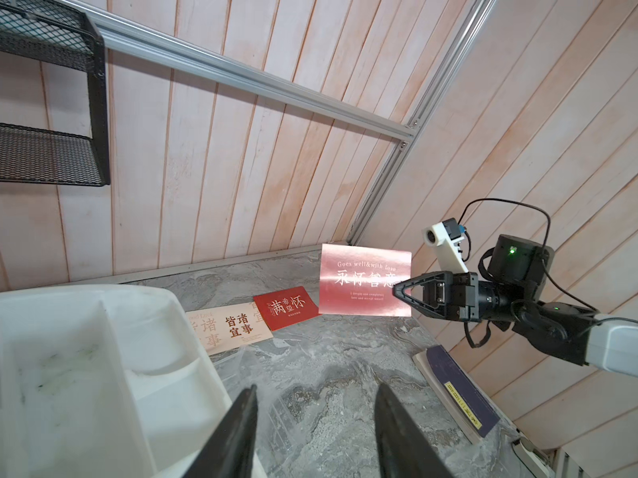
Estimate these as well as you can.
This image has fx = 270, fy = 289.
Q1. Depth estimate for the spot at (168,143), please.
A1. The image puts the spot at (168,143) at a depth of 17.3 inches.

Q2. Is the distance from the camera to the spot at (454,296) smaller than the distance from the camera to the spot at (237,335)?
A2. yes

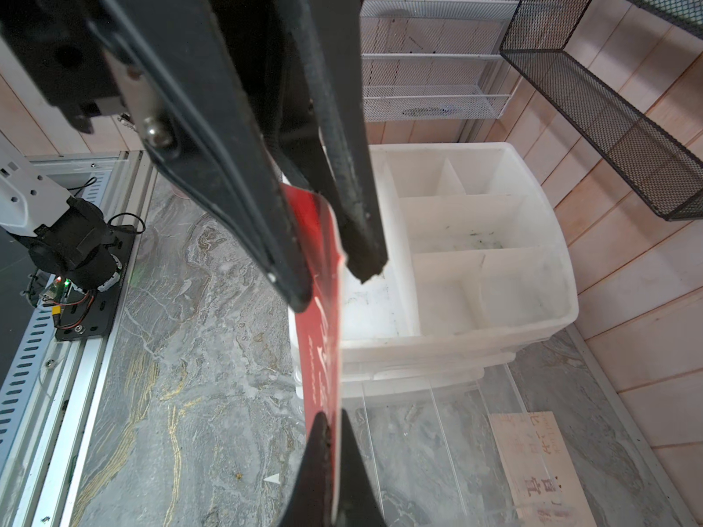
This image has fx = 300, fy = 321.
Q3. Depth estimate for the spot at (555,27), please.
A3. The image puts the spot at (555,27) at a depth of 18.0 inches.

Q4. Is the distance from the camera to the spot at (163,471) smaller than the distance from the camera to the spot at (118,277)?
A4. yes

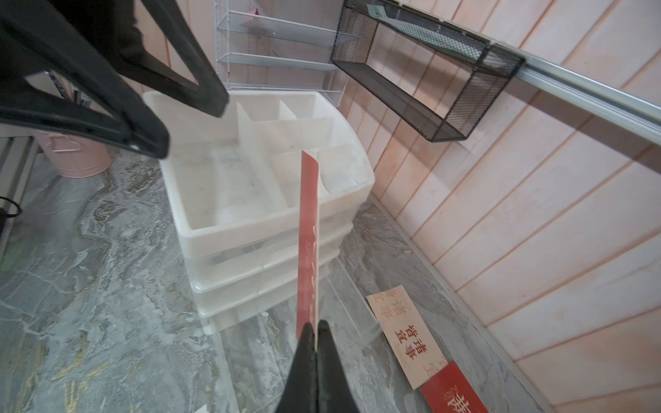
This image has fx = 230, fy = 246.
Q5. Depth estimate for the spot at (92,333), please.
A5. The image puts the spot at (92,333) at a depth of 12.4 inches.

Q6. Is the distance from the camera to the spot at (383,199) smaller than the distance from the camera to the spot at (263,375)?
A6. no

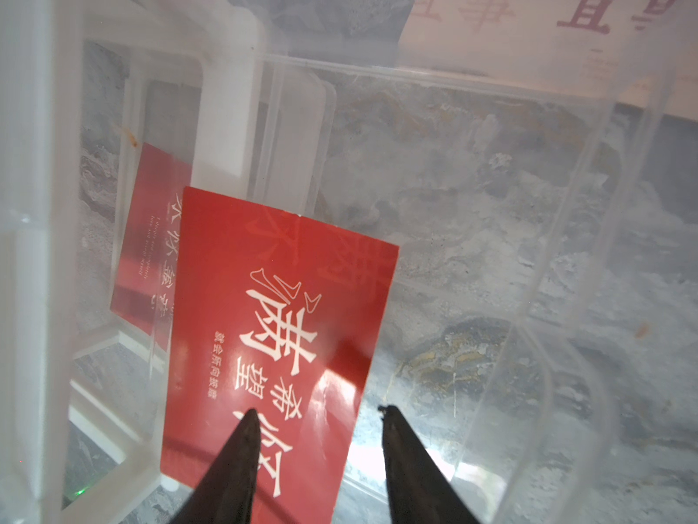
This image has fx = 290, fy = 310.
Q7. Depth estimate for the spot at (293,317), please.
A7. The image puts the spot at (293,317) at a depth of 4.1 inches.

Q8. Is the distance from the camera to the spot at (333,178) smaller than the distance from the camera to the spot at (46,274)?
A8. no

